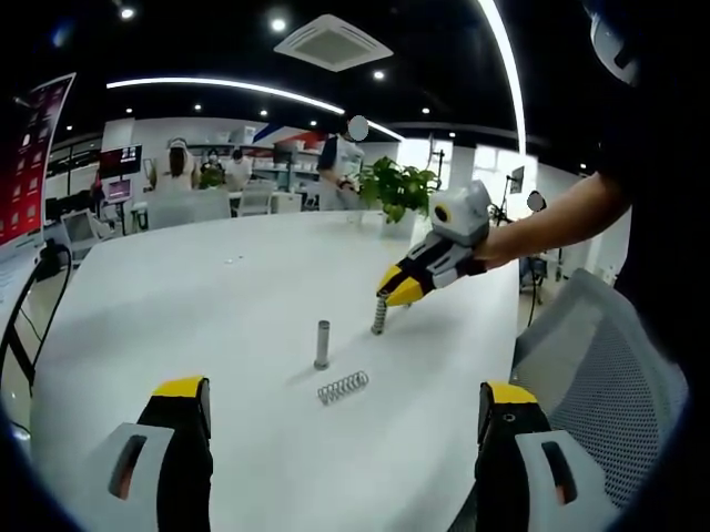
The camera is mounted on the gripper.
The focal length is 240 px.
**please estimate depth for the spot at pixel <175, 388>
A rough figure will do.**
7 cm

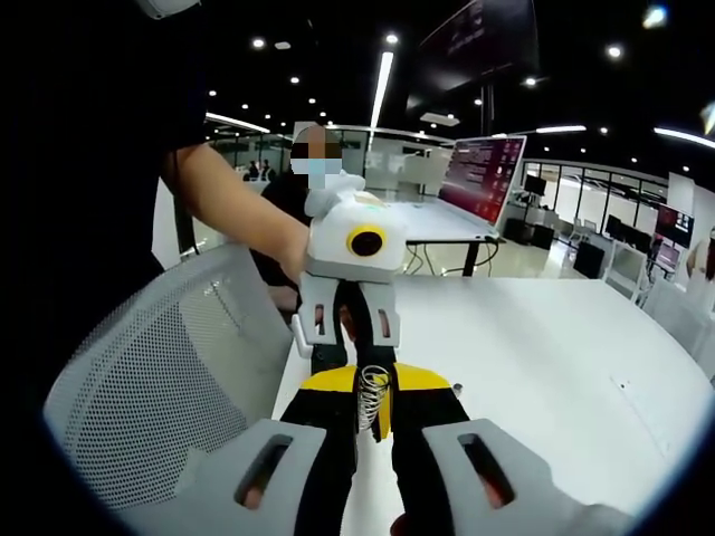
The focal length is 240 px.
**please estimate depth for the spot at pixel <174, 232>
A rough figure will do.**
176 cm

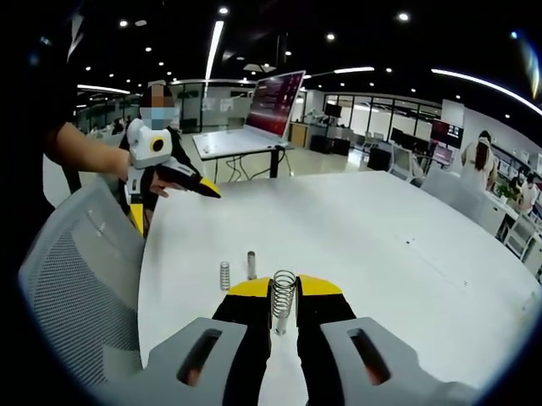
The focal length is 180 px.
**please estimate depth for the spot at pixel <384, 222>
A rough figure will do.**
46 cm

